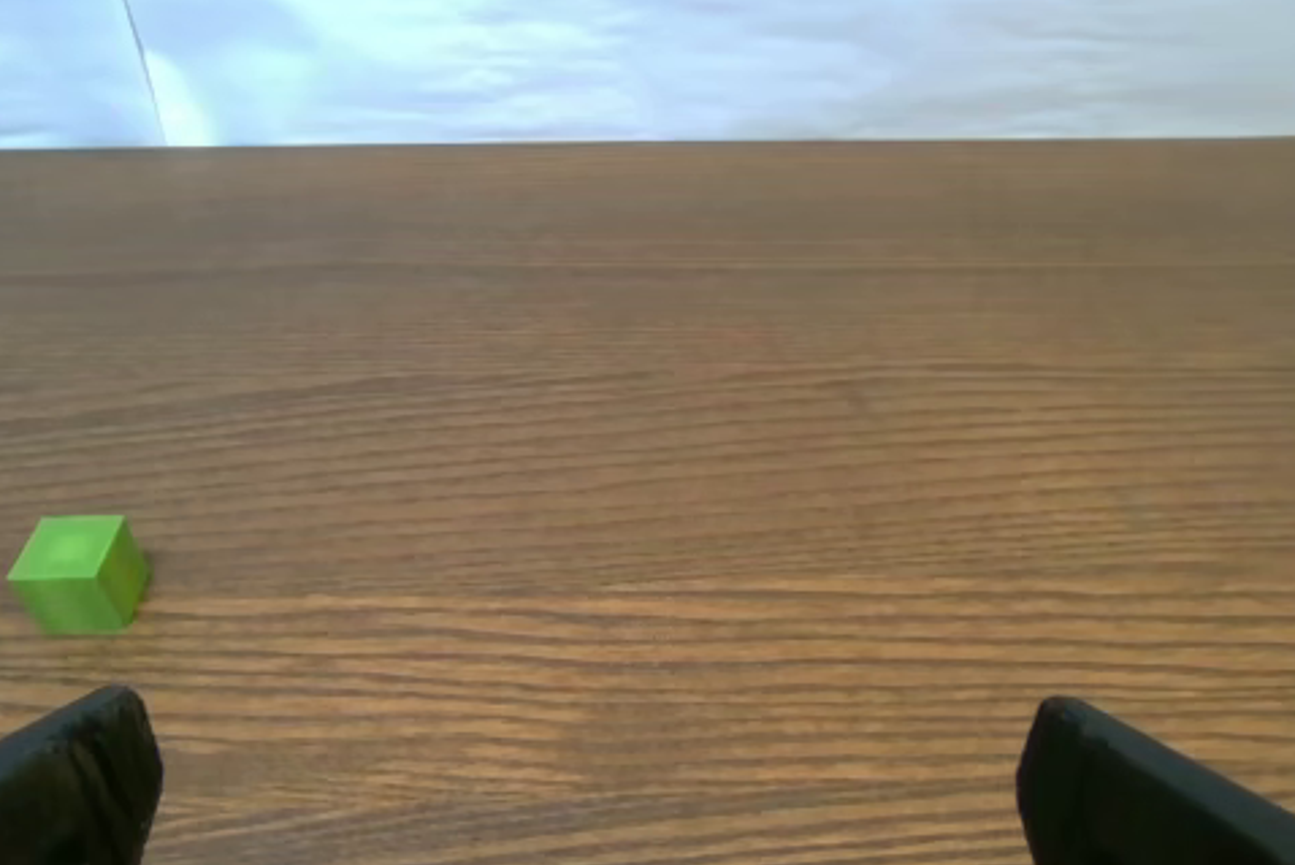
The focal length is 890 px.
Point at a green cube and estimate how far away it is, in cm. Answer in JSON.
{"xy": [79, 573], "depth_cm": 26.6}
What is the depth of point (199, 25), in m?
0.531
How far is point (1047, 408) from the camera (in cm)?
36.9
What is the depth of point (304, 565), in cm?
29.9
